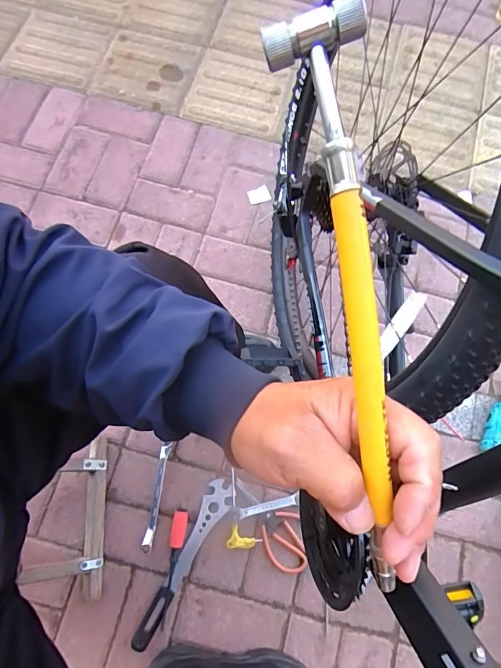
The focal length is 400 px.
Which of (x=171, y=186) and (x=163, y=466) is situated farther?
(x=171, y=186)

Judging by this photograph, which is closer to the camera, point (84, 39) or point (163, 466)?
point (163, 466)

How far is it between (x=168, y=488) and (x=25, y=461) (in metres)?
0.41

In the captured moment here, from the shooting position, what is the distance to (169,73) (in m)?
1.09

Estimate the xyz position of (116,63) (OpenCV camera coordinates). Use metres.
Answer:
(-0.342, -0.690, 1.081)

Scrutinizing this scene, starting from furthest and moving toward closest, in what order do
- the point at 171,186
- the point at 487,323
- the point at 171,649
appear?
the point at 171,186 → the point at 171,649 → the point at 487,323

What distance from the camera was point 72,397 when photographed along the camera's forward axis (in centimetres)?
30.4

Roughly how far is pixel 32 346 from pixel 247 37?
1.11 meters

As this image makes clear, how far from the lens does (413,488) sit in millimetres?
189

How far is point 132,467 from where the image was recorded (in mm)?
803

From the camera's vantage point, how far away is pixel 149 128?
1025mm

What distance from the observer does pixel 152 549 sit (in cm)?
75.4

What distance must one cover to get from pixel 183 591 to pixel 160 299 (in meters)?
0.68

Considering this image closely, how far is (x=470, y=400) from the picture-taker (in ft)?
2.72

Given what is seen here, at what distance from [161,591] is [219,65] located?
1.22 m

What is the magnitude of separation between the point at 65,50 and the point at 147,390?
1.19 meters

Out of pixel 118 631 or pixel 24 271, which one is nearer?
pixel 24 271

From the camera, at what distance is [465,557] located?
2.431ft

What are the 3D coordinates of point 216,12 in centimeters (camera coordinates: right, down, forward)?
(-8.9, -86.3, 112.8)

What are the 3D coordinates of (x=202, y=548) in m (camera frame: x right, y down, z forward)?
(-0.089, 0.407, 0.752)

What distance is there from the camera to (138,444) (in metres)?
0.81

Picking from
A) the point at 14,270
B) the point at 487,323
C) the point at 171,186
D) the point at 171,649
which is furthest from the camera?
the point at 171,186

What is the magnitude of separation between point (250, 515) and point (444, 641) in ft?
1.51
